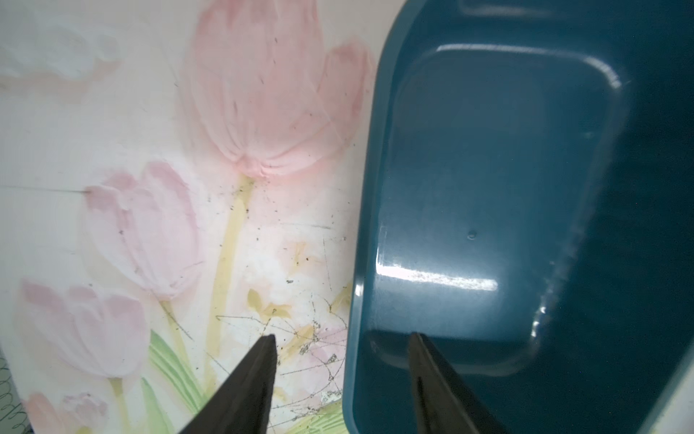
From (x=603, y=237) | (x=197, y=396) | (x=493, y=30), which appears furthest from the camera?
(x=197, y=396)

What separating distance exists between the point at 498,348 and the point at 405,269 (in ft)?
0.335

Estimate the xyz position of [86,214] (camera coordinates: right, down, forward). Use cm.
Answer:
(-18.9, 0.2, 17.8)

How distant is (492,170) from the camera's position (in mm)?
157

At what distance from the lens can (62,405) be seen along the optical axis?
0.236m

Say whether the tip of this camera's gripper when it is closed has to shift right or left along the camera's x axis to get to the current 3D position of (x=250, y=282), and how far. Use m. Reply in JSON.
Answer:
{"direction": "left", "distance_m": 0.073}

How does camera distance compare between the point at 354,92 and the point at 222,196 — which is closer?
the point at 354,92

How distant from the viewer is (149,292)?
196mm

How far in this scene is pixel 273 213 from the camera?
0.571 feet

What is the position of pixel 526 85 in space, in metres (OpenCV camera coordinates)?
(0.108, -0.070, 0.143)

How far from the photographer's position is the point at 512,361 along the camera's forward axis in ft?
0.643

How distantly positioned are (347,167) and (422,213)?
59 mm

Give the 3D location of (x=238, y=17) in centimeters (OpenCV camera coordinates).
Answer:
(-6.1, -10.5, 14.1)

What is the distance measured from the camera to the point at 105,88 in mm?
153

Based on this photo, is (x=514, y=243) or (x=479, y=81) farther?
(x=514, y=243)

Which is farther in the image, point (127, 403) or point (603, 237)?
point (127, 403)

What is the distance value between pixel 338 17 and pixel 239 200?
124mm

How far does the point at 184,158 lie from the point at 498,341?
0.269 meters

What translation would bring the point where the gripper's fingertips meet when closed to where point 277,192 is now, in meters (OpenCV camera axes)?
(-0.046, -0.063, 0.074)

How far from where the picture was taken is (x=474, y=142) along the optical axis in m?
0.153

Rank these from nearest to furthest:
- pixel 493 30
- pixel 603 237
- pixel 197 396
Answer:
pixel 493 30 < pixel 603 237 < pixel 197 396

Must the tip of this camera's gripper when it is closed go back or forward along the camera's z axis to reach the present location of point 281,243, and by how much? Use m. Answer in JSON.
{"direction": "forward", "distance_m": 0.085}

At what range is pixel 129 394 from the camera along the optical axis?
0.229 meters

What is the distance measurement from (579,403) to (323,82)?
256 millimetres

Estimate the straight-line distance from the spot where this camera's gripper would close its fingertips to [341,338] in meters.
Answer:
0.118

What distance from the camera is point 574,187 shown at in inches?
6.26

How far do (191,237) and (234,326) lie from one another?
0.257 ft
